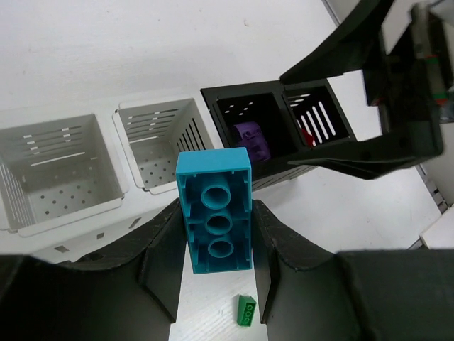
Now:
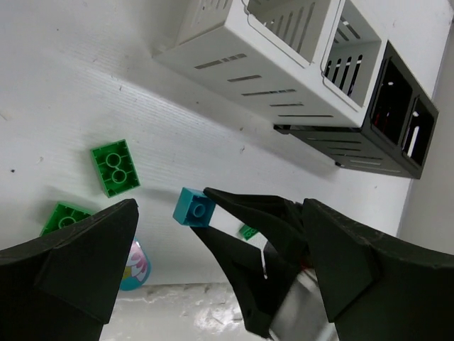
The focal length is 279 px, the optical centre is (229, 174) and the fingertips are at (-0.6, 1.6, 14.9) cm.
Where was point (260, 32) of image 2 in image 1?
[46, 229]
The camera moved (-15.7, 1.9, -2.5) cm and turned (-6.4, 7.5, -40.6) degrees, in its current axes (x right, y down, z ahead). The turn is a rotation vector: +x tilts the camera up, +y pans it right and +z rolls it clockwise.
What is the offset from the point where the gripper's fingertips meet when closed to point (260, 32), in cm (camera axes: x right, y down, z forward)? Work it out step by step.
Match in image 1: (46, 229)
Lens distortion: small
Without the rotation = (46, 229) rotated by (6.4, -7.5, 40.6) degrees = (9, 44)
Shift in x = 9 − 260 = -251 px
Pixels from centre = 9 − 229 = -220 px
Depth = (focal length × move right − pixels from centre × move ahead) / shift = (279 × (-15.7) − (-220) × (-2.5)) / (-251) = (-4380.3 − 550) / (-251) = -4930.3 / (-251) = 19.6 cm
Right of the camera = (x − centre x) × depth / focal length = (260 − 229) × 19.6 / 279 = 2.2 cm
Down from the camera = (y − centre y) × depth / focal length = (32 − 174) × 19.6 / 279 = -10.0 cm
From the fingertips = (right, down, depth) − fingertips = (2.2, -10.0, 19.6) − (-0.6, 1.6, 14.9) = (2.8, -11.6, 4.7) cm
Between the fingers? no
